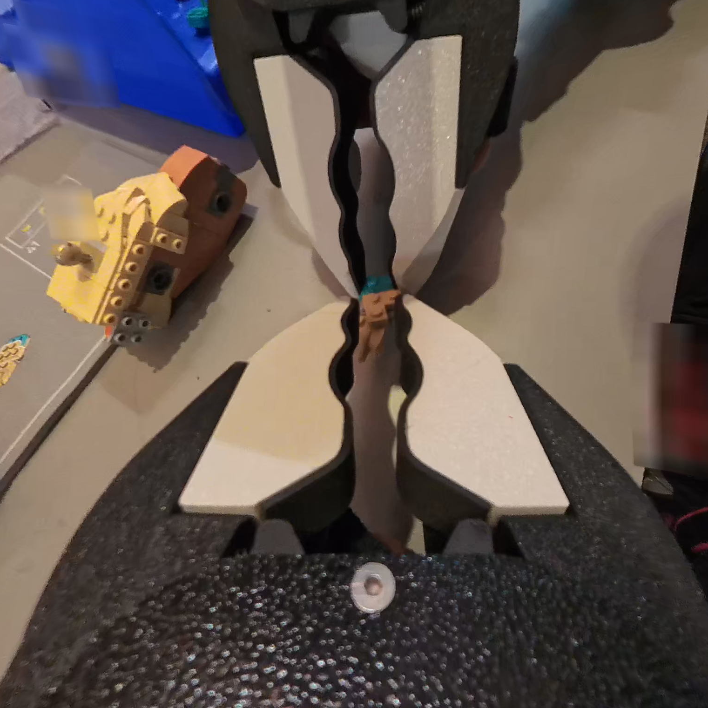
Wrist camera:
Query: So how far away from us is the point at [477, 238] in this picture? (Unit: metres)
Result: 0.186
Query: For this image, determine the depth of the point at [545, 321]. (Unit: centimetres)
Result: 16.6
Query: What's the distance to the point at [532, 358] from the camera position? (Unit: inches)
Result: 6.4
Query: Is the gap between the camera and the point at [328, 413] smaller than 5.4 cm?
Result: no
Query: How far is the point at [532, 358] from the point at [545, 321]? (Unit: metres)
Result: 0.019
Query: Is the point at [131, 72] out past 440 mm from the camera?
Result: no
